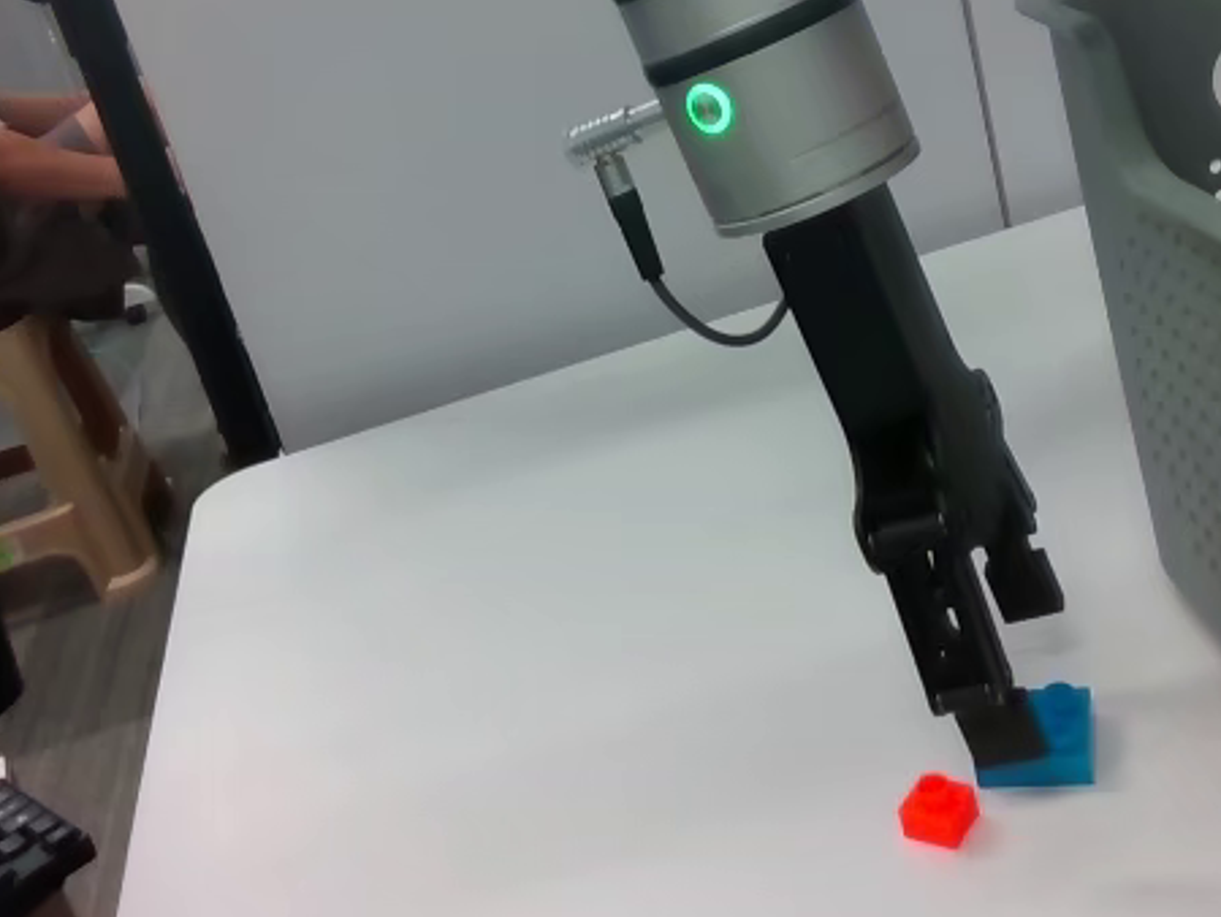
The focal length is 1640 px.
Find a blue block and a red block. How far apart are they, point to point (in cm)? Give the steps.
Blue block: at (1056, 736), depth ≈ 45.3 cm
Red block: at (934, 809), depth ≈ 43.7 cm
Gap across the image ≈ 3.9 cm
Depth gap = 45.3 - 43.7 = 1.6 cm
Distance = √(gap across the image² + depth gap²) = √(3.9² + 1.6²) = 4.2 cm
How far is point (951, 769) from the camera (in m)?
0.466
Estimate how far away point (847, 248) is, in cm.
41.1
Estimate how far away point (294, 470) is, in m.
0.782
